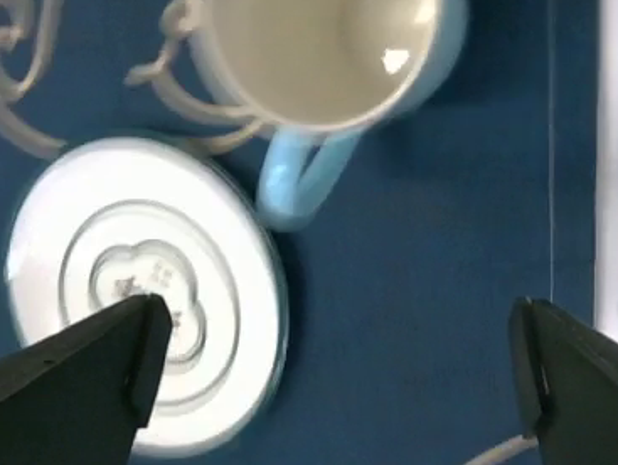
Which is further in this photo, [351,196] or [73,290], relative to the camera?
[73,290]

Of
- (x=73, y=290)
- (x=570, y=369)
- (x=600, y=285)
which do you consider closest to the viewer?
(x=570, y=369)

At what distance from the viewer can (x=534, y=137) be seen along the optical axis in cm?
28.2

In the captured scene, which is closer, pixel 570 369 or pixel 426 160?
pixel 570 369

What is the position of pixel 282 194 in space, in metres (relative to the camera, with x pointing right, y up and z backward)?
(-0.009, 0.013, -0.236)

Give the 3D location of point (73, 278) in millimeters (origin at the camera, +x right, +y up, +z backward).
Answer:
(-135, -27, -393)

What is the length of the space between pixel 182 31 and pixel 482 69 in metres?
0.153

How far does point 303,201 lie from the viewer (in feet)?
0.783

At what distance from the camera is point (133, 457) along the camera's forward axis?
403 mm

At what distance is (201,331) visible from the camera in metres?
0.365

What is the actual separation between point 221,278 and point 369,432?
0.111 m

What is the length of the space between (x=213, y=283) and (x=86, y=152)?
98 mm

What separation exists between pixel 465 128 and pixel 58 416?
0.230 meters

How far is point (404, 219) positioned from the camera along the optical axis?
313 mm

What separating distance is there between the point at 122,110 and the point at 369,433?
21.6 cm

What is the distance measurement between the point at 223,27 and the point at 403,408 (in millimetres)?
205

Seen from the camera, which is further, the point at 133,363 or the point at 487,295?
the point at 487,295

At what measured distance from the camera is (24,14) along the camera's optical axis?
37.6cm

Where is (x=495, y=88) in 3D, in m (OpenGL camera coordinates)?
(0.082, 0.063, -0.285)

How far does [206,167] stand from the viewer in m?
0.337

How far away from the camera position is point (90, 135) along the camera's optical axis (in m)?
0.373

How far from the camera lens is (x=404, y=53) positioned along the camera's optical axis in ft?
0.945

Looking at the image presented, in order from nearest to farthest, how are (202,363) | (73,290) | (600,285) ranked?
(600,285)
(202,363)
(73,290)
